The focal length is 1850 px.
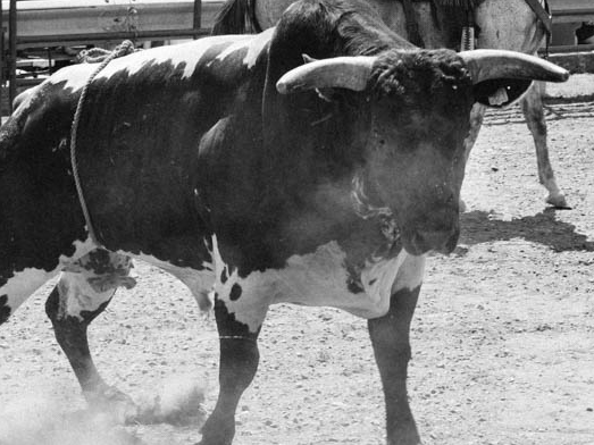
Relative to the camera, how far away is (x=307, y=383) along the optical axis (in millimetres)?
7165

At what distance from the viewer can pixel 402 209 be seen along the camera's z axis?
213 inches

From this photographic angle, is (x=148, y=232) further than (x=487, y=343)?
No

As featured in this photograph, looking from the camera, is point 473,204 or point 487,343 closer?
point 487,343

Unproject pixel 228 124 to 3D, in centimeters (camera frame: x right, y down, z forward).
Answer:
(-22, -31, 592)

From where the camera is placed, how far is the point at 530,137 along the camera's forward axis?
1349 cm

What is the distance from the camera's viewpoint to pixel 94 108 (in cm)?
633

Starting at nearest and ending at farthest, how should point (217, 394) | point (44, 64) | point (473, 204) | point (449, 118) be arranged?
point (449, 118) → point (217, 394) → point (473, 204) → point (44, 64)

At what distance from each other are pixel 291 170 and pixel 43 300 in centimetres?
302

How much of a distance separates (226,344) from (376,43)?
1.07 m

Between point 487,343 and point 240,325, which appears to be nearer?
point 240,325

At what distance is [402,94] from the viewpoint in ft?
17.6

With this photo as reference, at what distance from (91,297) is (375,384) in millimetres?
1162

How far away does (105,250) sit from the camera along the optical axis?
646cm

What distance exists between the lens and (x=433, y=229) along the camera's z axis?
5.33 meters

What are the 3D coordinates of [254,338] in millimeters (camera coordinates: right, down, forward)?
(-135, 374, 5952)

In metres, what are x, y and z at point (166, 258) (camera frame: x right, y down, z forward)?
(-0.44, 0.12, 6.22)

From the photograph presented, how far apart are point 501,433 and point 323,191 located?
1.34 metres

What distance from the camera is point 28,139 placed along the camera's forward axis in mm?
6451

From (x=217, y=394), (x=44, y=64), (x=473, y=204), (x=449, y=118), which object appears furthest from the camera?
(x=44, y=64)

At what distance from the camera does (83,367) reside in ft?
22.1

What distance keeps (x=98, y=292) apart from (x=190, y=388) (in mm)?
541

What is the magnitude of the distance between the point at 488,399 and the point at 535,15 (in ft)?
15.4
